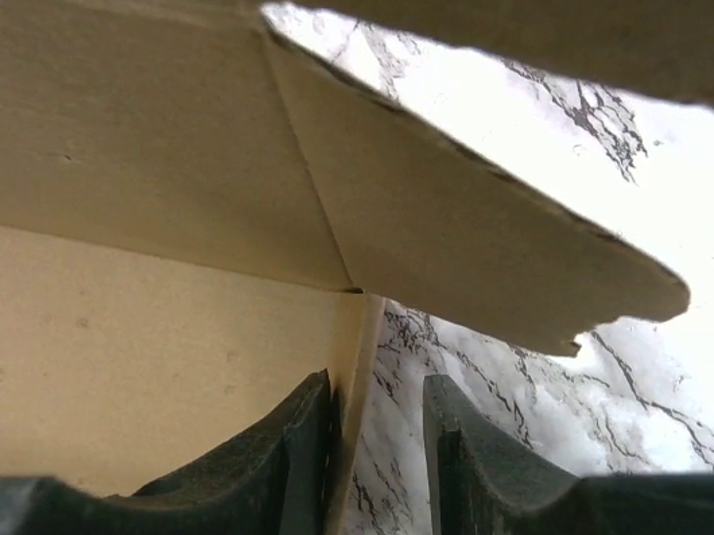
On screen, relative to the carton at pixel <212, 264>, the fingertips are lower.
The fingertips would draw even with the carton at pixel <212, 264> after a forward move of 0.050 meters.
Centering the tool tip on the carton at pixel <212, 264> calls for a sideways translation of 0.057 meters to the left.
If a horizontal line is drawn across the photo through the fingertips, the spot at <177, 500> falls below it.
